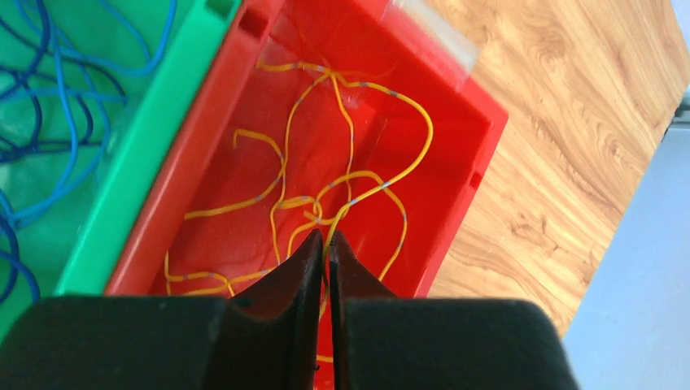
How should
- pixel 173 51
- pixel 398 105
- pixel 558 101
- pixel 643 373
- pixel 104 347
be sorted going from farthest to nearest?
pixel 643 373, pixel 558 101, pixel 398 105, pixel 173 51, pixel 104 347

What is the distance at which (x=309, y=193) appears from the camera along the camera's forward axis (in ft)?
0.663

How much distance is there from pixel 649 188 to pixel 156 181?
591mm

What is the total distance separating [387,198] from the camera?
187 millimetres

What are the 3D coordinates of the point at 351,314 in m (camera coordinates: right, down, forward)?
(0.001, 0.011, 0.033)

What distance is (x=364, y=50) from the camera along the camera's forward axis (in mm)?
140

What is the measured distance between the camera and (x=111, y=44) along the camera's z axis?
14.3 cm

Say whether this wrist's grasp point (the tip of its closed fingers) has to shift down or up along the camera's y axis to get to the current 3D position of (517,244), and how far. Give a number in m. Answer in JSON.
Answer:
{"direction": "down", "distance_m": 0.027}

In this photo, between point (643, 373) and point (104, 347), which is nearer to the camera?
point (104, 347)

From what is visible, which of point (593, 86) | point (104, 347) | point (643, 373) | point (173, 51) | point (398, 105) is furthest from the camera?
point (643, 373)

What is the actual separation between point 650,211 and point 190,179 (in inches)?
22.48

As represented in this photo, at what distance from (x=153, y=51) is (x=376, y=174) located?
0.125 meters

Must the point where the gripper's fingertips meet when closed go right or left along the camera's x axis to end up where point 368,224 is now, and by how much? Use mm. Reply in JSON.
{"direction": "right", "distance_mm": 20}

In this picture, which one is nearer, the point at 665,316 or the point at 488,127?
the point at 488,127

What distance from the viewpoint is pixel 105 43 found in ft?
0.465

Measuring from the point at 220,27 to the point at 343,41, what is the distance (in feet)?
0.194

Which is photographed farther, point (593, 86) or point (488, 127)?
point (593, 86)

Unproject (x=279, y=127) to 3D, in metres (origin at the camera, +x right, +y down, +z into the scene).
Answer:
(-0.033, -0.035, 0.185)

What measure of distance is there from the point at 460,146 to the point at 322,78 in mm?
82

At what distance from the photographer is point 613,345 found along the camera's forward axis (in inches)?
16.84

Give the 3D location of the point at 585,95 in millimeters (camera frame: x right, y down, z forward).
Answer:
(223, -89, 316)

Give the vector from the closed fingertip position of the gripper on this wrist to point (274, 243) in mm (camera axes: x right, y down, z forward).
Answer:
(-32, 9, 49)

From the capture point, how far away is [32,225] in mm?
141

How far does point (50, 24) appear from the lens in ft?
0.401

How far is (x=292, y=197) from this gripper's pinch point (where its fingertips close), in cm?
5.6

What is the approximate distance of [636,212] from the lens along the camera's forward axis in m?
0.464

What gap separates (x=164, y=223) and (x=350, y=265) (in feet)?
0.176
